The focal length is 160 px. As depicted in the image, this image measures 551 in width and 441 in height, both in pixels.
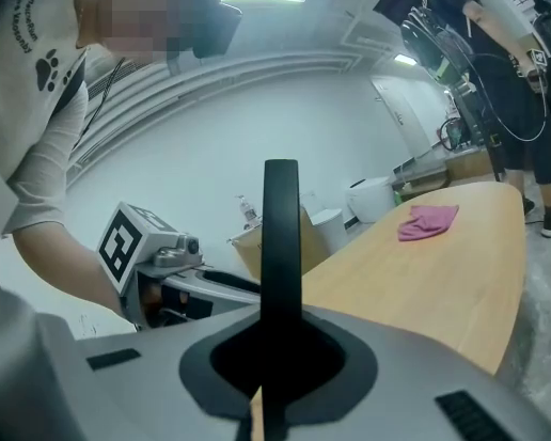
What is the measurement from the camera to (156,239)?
126mm

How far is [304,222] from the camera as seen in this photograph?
1103 millimetres

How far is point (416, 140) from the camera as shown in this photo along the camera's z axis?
266.3 centimetres

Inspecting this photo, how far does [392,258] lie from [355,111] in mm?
2957

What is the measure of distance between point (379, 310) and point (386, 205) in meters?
1.757

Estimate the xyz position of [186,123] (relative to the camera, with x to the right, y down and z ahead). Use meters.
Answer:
(-1.121, -1.221, 1.723)

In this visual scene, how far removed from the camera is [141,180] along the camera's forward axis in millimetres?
1602

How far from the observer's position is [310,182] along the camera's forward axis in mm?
1992

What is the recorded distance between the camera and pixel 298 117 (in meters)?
2.025

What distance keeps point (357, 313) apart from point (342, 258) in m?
0.242

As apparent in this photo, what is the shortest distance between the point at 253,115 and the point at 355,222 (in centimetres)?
198.2

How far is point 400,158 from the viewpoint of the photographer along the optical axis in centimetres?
246.4

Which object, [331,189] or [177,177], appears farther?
[331,189]

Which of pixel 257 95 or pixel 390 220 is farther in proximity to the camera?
pixel 257 95

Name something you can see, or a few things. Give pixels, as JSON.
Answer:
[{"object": "table", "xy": [443, 276]}]

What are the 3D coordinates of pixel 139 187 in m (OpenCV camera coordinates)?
(-1.623, -0.405, 1.595)

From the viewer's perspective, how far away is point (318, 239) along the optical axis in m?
1.119

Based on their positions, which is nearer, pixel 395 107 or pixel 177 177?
pixel 177 177
